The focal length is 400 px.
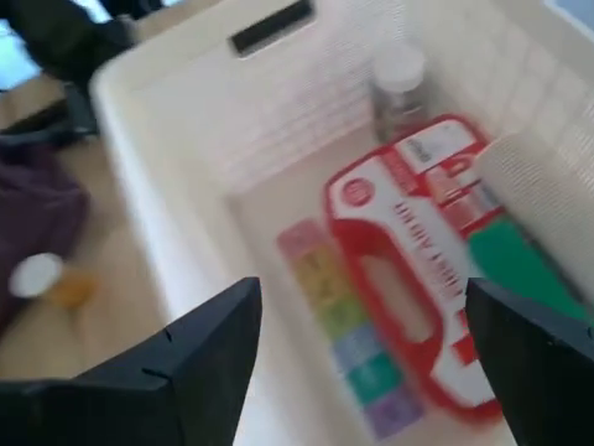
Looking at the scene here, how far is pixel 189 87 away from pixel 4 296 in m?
0.348

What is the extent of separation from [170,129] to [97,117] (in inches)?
11.73

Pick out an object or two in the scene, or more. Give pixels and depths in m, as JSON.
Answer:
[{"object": "small bottle", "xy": [399, 81], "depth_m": 0.390}, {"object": "rainbow pill organiser", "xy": [349, 328], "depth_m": 0.386}]

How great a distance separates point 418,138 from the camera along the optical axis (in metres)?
0.381

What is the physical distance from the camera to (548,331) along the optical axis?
6.9 centimetres

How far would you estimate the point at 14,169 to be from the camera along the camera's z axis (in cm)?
54.8

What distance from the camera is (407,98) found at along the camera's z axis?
0.401m

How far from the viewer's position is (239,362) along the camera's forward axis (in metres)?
0.089

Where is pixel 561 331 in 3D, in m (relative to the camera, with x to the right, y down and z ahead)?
(0.048, 0.020, 0.069)

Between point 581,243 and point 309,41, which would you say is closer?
point 581,243

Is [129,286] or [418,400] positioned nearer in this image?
[418,400]

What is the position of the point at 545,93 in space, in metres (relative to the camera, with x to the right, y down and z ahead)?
(0.192, -0.101, 0.294)

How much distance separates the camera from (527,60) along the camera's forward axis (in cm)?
29.5

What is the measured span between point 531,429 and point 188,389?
6.5cm

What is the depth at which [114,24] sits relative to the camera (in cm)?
65.7

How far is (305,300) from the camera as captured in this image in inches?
16.50

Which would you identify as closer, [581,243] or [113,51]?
[581,243]

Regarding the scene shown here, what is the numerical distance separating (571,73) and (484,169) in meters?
0.094
